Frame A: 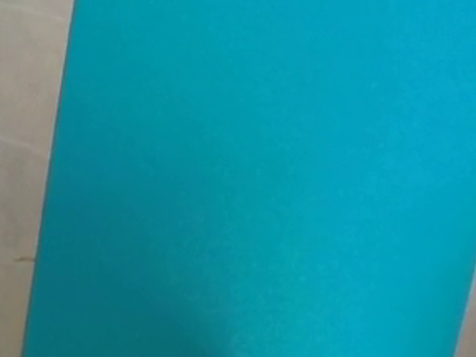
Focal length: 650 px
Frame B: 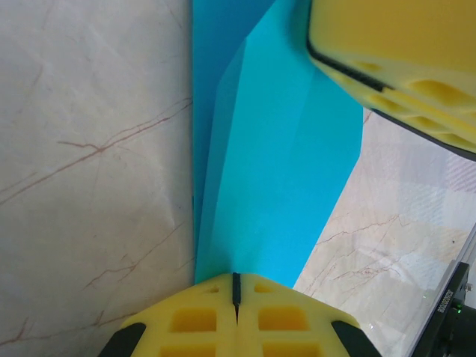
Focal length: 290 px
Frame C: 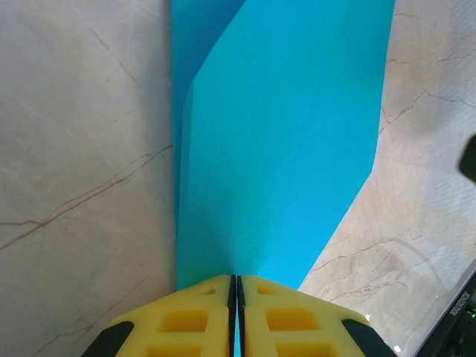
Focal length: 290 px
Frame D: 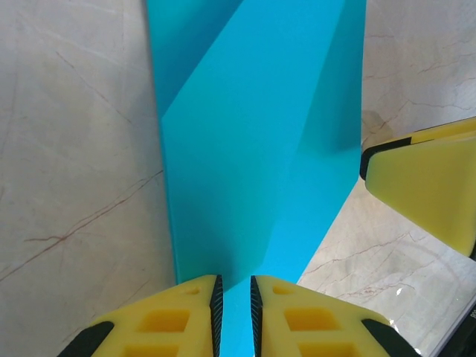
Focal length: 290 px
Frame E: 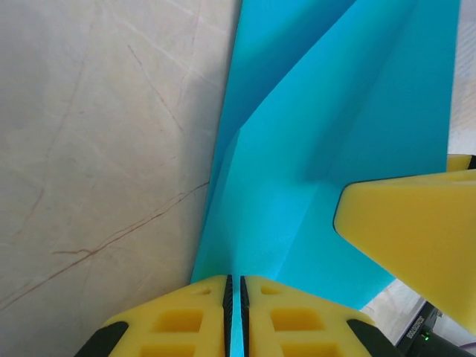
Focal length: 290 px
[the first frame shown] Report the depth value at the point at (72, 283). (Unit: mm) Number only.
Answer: 73
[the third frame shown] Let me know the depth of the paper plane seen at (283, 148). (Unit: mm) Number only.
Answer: 92
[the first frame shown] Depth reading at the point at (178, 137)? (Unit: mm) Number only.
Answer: 80
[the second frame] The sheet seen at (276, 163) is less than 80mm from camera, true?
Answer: No.
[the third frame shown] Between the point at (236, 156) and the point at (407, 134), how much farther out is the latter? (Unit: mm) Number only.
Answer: 65
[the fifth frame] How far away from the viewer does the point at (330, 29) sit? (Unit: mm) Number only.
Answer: 88
